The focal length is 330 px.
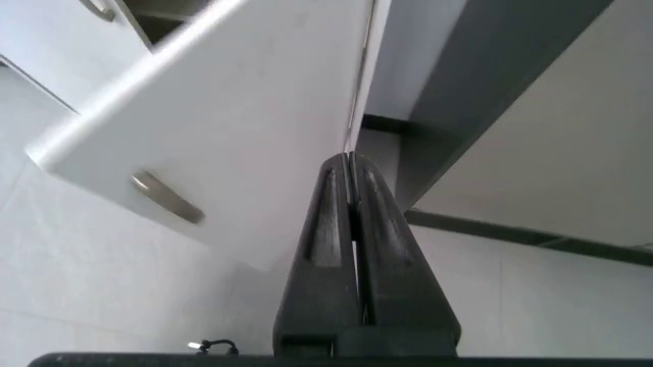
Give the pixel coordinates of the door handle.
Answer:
[166,197]

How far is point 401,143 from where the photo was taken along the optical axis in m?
1.108

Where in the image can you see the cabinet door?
(236, 112)
